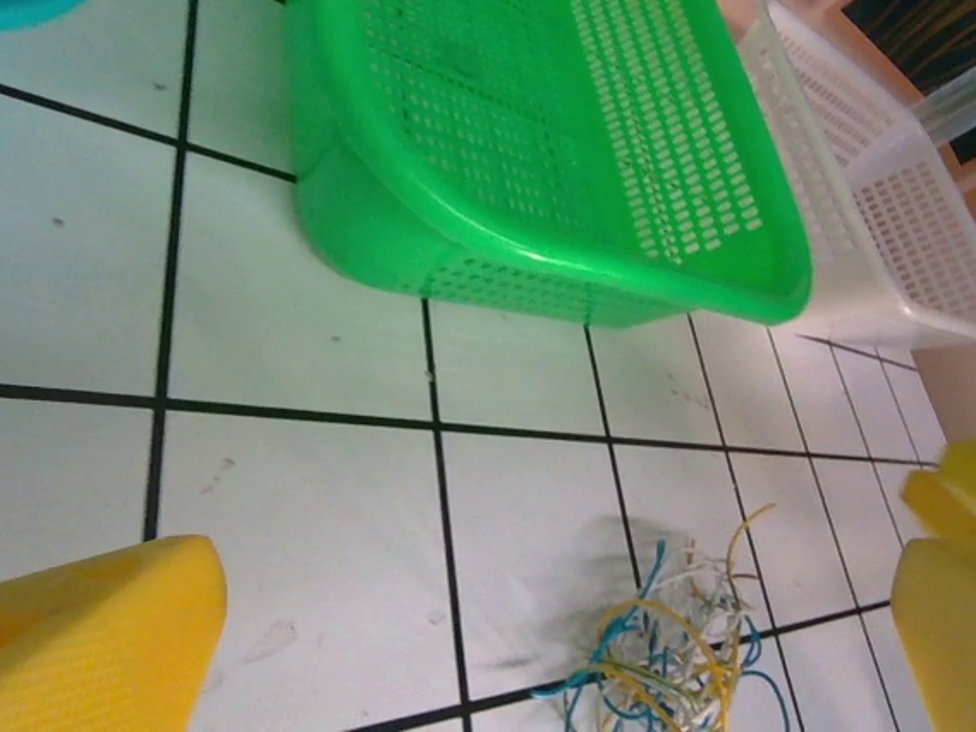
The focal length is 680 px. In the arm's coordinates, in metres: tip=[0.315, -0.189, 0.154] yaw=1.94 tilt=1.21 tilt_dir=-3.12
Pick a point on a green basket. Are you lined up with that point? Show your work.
Green basket: at (533, 134)
Going straight down, the gripper lands at: (195, 680)
Offset right in the picture: about 0.101 m
Offset up in the picture: about 0.290 m
Picture right, in the arm's axes = (cos(yaw), sin(yaw)) = (cos(1.94), sin(1.94)) = (-0.361, 0.933)
Picture up, in the arm's axes = (-sin(yaw), cos(yaw)) = (-0.933, -0.361)
Move = offset right * picture right + offset up * picture up = 0.101 * (-0.361, 0.933) + 0.290 * (-0.933, -0.361) = (-0.307, -0.010) m
Target = tip + move = (0.315, -0.189) + (-0.307, -0.010) = (0.008, -0.199) m
Distance to move = sqrt((-0.307)^2 + (-0.010)^2) = 0.307 m
Lined up (within 0.02 m)? 0.307 >= 0.02, so no
